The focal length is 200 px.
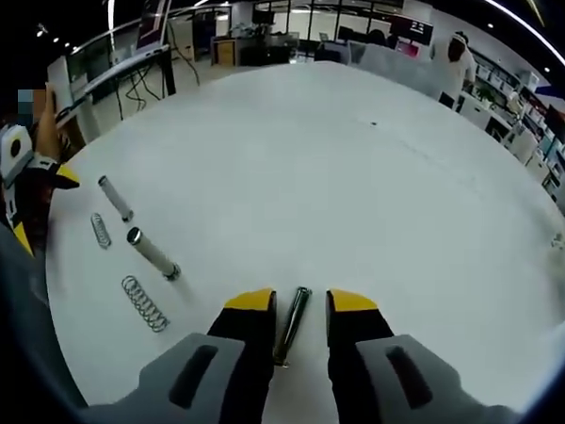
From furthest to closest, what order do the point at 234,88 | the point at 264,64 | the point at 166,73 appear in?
the point at 264,64
the point at 166,73
the point at 234,88

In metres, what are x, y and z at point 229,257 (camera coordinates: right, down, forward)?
(-0.043, 0.037, 0.155)

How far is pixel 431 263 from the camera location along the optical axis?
0.147 m

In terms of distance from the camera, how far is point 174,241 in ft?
0.532

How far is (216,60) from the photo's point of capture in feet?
11.892

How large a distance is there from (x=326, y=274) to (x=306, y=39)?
5.231 m

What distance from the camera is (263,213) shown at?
7.29 inches

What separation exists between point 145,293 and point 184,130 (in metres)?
0.271

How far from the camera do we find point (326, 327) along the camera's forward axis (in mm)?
120

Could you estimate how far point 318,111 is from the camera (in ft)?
1.117

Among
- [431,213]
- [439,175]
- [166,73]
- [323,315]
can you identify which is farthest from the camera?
[166,73]

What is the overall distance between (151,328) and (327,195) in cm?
20.6

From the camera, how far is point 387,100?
44.6cm

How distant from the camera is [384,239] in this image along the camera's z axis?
167 millimetres

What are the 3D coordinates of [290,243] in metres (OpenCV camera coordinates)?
(0.007, 0.026, 0.165)

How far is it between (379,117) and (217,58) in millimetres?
5050

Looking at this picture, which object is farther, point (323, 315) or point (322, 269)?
point (322, 269)

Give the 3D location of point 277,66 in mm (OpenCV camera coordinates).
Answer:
(-29, -566, 629)

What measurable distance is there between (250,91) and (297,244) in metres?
0.409

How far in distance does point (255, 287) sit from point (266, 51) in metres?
4.861

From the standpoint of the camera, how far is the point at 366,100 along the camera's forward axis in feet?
1.367

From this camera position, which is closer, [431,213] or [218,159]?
[431,213]
